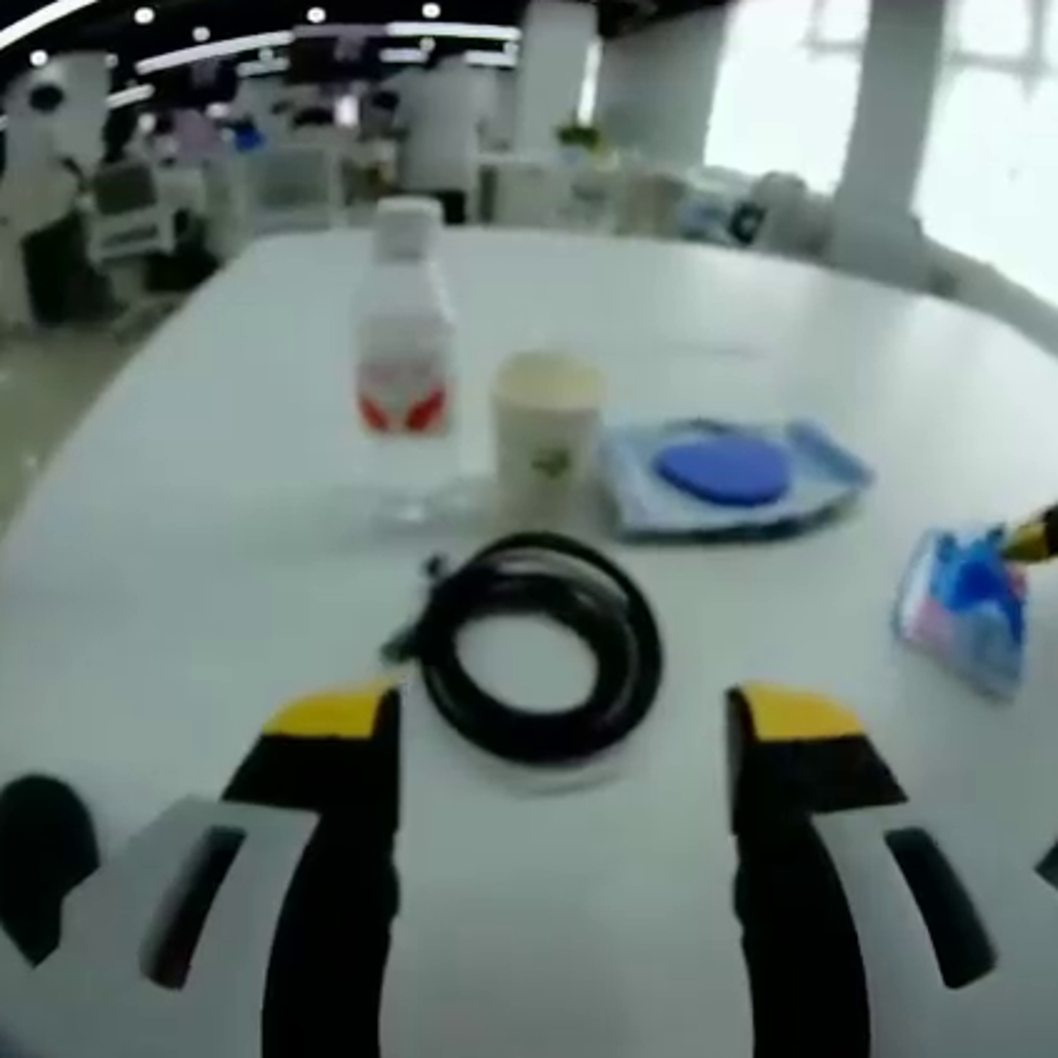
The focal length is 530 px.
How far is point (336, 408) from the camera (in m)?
0.388
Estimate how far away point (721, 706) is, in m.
0.222
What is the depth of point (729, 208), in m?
2.659
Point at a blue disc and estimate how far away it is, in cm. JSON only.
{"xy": [729, 471], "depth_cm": 35.9}
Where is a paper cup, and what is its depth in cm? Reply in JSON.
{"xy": [546, 391], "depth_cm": 28.4}
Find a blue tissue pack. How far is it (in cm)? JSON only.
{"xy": [964, 599], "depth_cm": 27.0}
